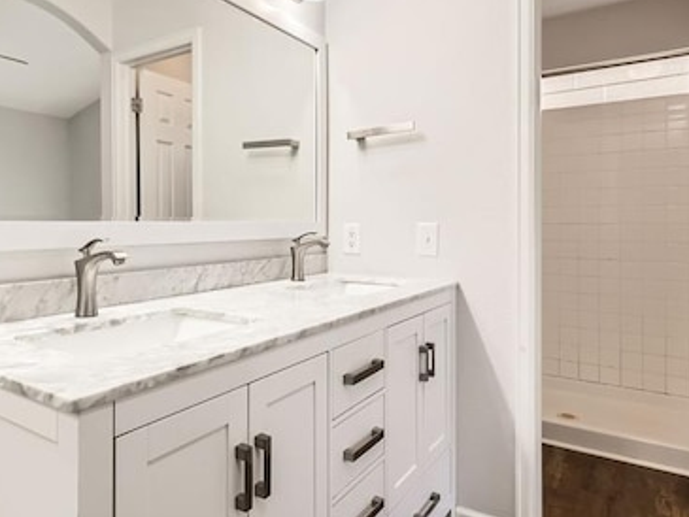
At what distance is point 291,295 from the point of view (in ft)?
5.29

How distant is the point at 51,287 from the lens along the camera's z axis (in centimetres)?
115

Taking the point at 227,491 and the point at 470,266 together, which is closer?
the point at 227,491

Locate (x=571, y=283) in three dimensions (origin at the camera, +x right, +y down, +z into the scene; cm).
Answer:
(135, 14, 345)

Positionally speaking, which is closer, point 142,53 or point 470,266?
point 142,53

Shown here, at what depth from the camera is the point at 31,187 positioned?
114cm

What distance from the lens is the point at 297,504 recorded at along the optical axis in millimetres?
1081

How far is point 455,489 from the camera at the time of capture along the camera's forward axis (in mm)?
1964

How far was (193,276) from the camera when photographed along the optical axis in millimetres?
1554

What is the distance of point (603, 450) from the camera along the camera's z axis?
2.63 m

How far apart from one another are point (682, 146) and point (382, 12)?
2025 millimetres

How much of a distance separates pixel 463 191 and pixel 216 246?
2.86 feet

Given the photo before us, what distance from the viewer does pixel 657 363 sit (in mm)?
3219

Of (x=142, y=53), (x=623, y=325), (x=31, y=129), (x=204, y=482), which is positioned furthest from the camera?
(x=623, y=325)

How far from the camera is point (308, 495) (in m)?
1.12

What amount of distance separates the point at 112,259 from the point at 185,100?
62cm

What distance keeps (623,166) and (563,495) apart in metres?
1.94

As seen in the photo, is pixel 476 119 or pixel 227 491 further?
pixel 476 119

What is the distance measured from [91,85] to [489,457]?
170 cm

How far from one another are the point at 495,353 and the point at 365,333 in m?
0.73

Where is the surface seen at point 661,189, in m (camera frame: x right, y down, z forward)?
(1.74, -0.40, 3.17)

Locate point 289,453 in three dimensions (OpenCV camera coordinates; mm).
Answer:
(-113, 375, 1051)

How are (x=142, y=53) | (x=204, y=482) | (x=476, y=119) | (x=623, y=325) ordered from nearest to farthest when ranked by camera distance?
(x=204, y=482), (x=142, y=53), (x=476, y=119), (x=623, y=325)
